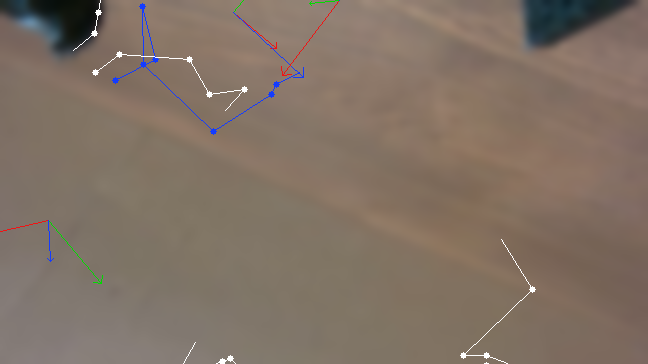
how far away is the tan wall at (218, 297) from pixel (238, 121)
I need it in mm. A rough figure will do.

243 mm

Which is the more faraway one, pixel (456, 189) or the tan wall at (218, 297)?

The tan wall at (218, 297)

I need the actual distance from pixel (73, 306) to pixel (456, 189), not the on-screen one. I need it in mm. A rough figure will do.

510 mm

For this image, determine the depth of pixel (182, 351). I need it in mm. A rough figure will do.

541 mm

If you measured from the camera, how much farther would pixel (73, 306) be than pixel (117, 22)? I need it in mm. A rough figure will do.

106 mm

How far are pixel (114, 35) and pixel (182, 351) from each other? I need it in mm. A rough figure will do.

398 mm

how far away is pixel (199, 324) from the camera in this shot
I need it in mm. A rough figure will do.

556 mm

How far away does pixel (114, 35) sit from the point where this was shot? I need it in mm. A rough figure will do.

468 mm

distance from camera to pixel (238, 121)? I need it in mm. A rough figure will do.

523 mm

